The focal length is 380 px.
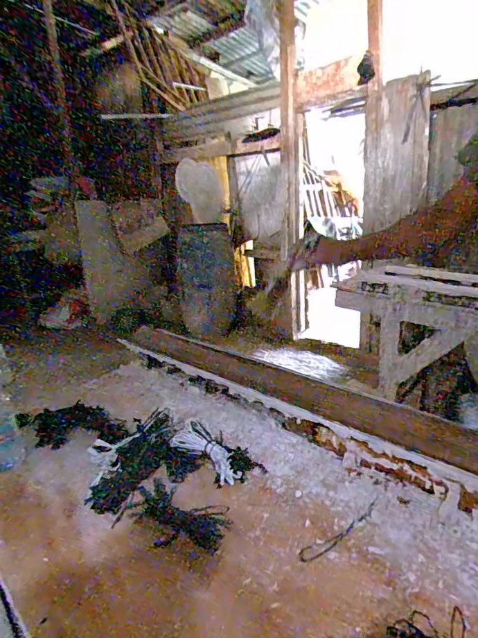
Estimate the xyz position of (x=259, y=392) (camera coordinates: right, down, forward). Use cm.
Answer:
(3.9, 14.2, 74.1)

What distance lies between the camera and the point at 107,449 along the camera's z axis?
0.60 meters

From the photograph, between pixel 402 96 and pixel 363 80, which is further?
pixel 363 80

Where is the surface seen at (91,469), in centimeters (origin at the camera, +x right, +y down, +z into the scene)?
(-22.1, 22.6, 57.8)

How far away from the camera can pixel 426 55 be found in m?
2.02

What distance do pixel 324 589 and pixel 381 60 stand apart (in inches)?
100.81

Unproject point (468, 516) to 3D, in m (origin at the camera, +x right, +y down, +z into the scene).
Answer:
(0.302, 0.259, 0.505)

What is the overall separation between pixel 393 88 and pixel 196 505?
2217mm

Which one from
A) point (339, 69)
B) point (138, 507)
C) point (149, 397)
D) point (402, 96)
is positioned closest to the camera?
point (138, 507)

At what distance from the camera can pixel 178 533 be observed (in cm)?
53.4

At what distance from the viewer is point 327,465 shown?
61.5 centimetres

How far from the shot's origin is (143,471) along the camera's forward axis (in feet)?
1.93

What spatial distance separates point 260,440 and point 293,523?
183 millimetres

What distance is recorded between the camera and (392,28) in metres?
2.07

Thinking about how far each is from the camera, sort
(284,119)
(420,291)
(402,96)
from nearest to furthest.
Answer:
(420,291) → (402,96) → (284,119)

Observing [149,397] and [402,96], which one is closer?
[149,397]

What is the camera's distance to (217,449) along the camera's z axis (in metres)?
0.61

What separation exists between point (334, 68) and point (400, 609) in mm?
2608

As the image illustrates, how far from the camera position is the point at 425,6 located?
1945mm

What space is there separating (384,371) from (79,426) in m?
1.23

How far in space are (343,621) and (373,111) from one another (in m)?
2.46

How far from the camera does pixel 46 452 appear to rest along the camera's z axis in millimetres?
682

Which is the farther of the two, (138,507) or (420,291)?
(420,291)
